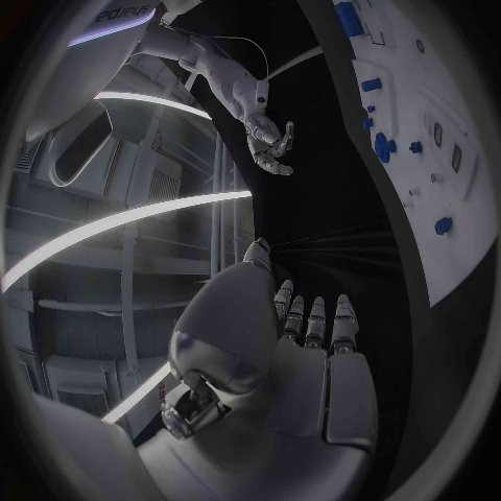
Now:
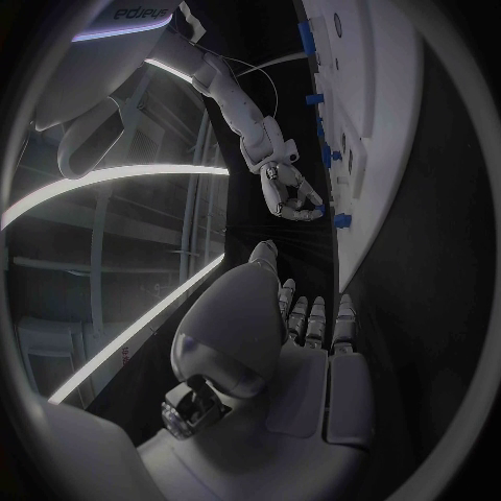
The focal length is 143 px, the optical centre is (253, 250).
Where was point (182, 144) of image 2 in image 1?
[200, 176]
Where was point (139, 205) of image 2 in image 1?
[165, 241]
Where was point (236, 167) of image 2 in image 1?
[258, 185]
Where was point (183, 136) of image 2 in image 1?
[199, 167]
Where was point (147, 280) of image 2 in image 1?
[180, 313]
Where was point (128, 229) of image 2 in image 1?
[157, 266]
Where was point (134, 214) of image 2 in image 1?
[161, 251]
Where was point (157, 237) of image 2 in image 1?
[186, 270]
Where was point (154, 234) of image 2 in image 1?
[184, 267]
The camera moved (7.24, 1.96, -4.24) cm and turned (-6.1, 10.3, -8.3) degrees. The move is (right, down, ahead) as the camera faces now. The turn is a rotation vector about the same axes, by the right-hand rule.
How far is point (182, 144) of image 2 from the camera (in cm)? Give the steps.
Same point in image 1: (200, 176)
Lens distortion: too large to triangulate
Depth ≈ 205.5 cm
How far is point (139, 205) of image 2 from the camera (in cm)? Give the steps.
Same point in image 1: (165, 241)
Lens distortion: too large to triangulate
Depth ≈ 148.0 cm
